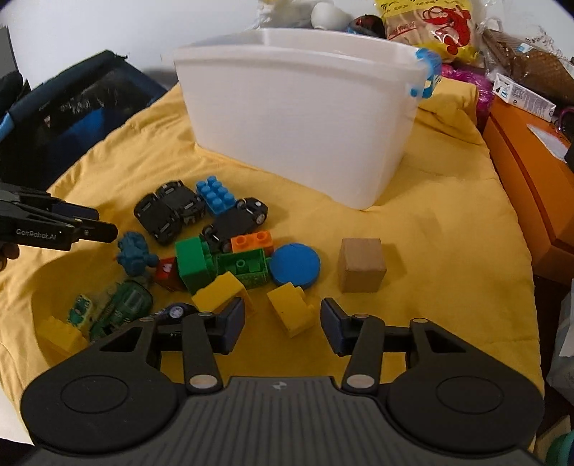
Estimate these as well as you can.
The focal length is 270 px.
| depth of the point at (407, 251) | 8.3 in |
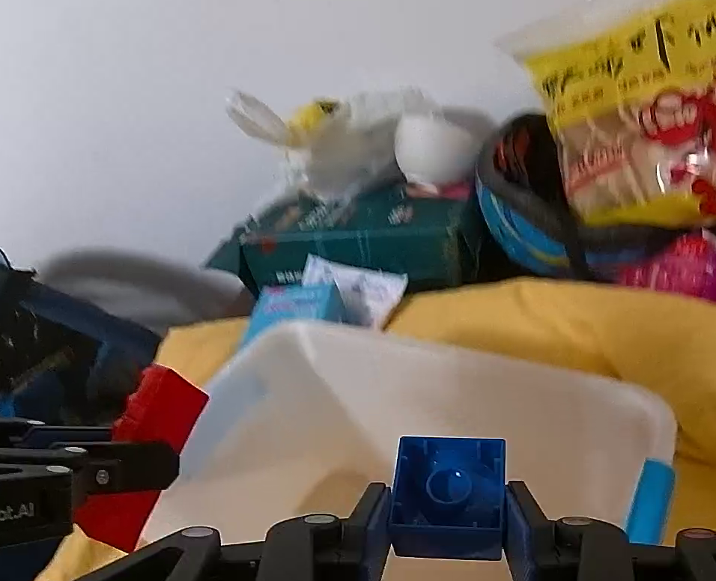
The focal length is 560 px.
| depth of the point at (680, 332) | 15.0 in |
